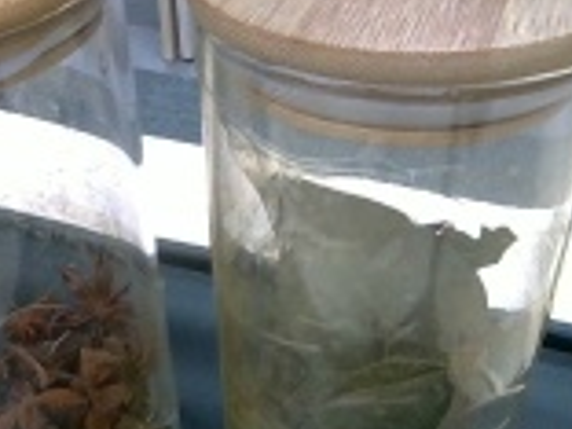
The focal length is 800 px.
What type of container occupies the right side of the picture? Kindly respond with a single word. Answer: Jar
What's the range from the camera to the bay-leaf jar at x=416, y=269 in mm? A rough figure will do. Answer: 127 millimeters
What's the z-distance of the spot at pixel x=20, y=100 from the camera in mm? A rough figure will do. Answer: 132 millimeters
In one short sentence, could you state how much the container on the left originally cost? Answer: The original cost of that container cannot be determined from the photograph.
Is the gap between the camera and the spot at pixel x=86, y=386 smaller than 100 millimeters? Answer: no
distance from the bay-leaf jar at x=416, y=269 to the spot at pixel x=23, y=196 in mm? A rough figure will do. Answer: 71 millimeters
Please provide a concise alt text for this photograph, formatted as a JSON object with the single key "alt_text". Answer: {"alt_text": "Two clear jars with wooden lids, one holding brown star-shaped spices and the other holding dried green leaves."}
